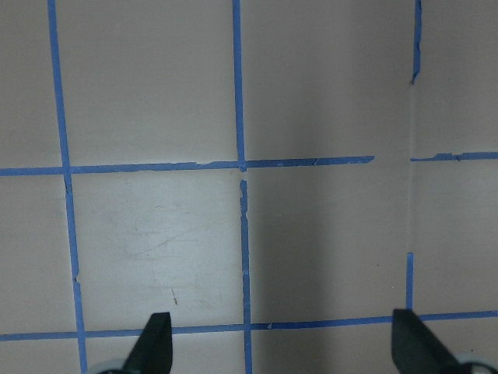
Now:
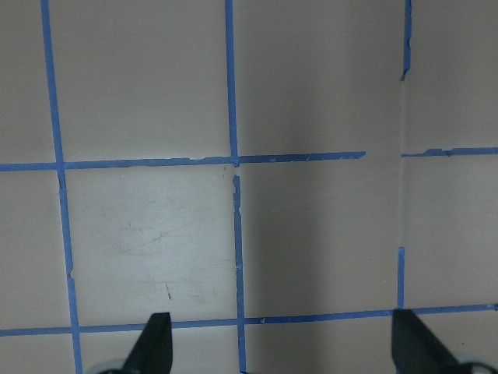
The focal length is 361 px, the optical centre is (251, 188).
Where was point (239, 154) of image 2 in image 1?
[246, 159]
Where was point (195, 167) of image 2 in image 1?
[202, 171]
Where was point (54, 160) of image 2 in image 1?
[60, 165]
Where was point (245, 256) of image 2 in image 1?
[252, 261]
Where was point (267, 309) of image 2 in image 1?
[273, 315]
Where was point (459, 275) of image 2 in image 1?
[468, 281]
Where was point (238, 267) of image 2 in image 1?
[244, 272]
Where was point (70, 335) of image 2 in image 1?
[76, 340]
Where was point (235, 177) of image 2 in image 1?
[242, 181]
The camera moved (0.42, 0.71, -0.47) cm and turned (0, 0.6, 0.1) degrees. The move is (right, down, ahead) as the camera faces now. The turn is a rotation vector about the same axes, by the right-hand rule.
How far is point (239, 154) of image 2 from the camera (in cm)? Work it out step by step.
Same point in image 1: (246, 159)
Lens distortion: small
Corrected for the turn = (246, 159) rotated by (0, -0.6, -0.1) degrees = (242, 159)
Parallax in y = 159 − 154 = 5 px, too small to triangulate
Estimated depth ≈ 50.7 cm
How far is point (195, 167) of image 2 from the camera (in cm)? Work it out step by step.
Same point in image 1: (202, 171)
Lens distortion: small
Corrected for the turn = (202, 171) rotated by (0, -0.6, -0.1) degrees = (198, 171)
Parallax in y = 171 − 167 = 4 px, too small to triangulate
Estimated depth ≈ 50.7 cm
